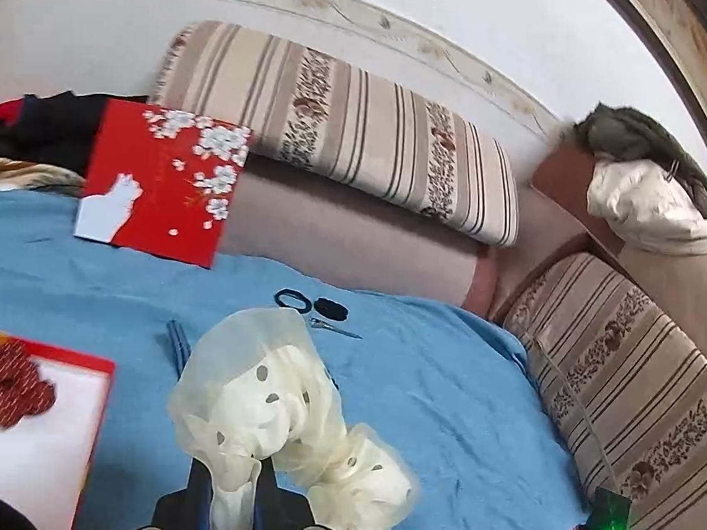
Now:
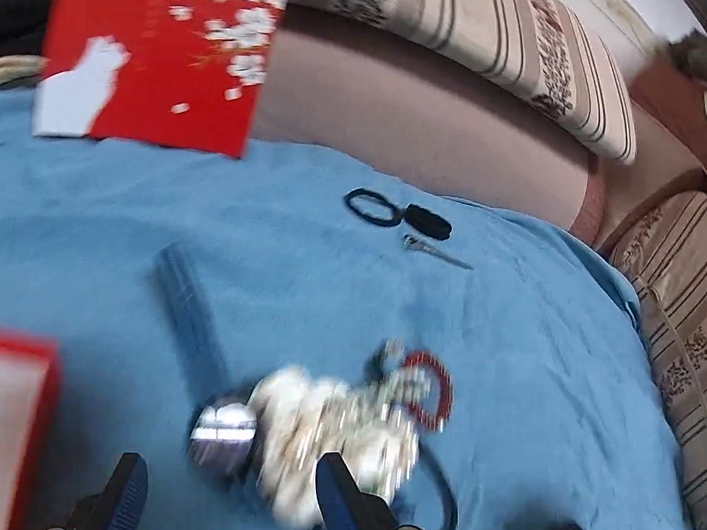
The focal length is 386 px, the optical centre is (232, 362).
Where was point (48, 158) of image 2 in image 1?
[86, 256]
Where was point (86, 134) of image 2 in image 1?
[110, 242]
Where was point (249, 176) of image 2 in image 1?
[216, 280]
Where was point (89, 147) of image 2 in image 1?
[112, 251]
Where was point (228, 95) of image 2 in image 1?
[205, 225]
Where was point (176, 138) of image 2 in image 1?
[170, 252]
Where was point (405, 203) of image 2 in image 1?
[316, 297]
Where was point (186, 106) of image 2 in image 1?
[178, 231]
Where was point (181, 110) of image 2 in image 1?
[174, 233]
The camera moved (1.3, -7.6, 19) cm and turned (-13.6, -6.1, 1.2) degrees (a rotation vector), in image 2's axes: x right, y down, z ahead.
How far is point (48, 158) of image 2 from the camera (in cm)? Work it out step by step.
Same point in image 1: (86, 256)
Lens distortion: too large to triangulate
Depth by eye ≈ 30.5 cm
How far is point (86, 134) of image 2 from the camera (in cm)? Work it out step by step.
Same point in image 1: (110, 242)
Lens distortion: too large to triangulate
Depth by eye ≈ 32.9 cm
